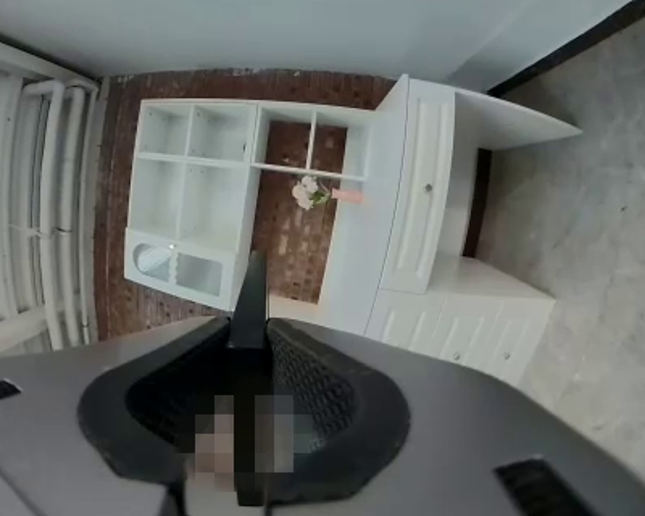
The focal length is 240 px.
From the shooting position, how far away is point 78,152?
3.213 ft

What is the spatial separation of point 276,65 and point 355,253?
3.521 feet

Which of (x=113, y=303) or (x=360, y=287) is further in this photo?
(x=113, y=303)

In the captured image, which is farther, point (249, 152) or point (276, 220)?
point (276, 220)

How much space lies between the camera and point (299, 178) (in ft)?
4.139

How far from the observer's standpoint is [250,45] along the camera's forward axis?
857 mm

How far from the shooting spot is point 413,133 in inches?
24.46

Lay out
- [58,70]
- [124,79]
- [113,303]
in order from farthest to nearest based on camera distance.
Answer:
1. [113,303]
2. [124,79]
3. [58,70]

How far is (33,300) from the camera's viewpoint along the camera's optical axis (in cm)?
108.1

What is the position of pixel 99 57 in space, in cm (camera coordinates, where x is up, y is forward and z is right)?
(115.1, 71.6, -125.2)

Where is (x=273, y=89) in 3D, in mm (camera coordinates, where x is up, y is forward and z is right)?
(918, 1121, -227)

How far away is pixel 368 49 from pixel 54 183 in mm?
1995

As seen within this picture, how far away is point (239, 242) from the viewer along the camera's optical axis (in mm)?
1051

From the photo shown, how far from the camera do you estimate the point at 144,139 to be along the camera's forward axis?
35.75 inches

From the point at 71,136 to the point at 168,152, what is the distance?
2.248 ft

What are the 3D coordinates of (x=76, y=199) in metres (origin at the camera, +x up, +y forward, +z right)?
(0.321, 1.071, -1.621)

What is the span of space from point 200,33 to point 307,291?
1.455 meters

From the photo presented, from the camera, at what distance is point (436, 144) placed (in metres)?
0.632

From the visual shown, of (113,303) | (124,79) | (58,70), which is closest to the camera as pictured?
(58,70)

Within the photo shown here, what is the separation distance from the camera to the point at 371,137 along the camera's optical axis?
94.6 cm

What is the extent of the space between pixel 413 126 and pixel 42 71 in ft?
6.485

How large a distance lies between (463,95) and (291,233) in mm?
1001

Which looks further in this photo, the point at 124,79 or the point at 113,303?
the point at 113,303
